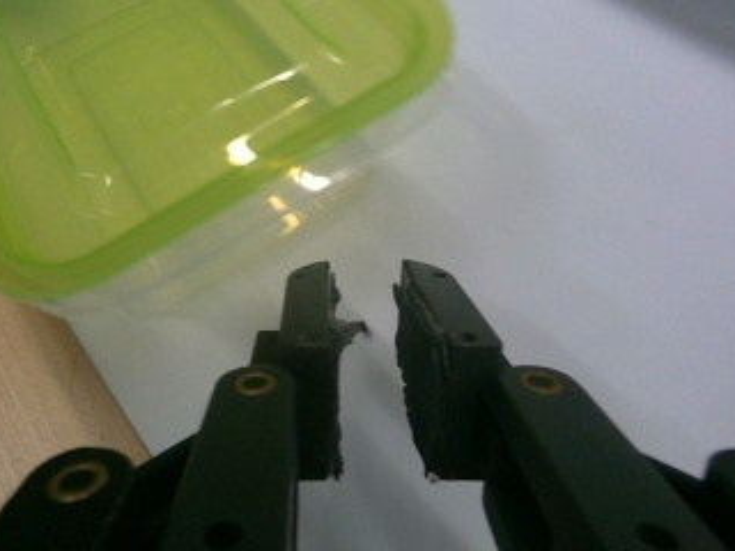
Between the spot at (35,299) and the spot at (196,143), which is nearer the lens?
spot at (35,299)

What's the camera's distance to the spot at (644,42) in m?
0.175

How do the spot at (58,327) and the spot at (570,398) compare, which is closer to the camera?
spot at (570,398)

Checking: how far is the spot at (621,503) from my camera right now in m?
0.051

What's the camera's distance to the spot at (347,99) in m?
0.169

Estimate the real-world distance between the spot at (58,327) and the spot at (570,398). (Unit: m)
0.140

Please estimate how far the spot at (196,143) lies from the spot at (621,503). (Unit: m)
0.155

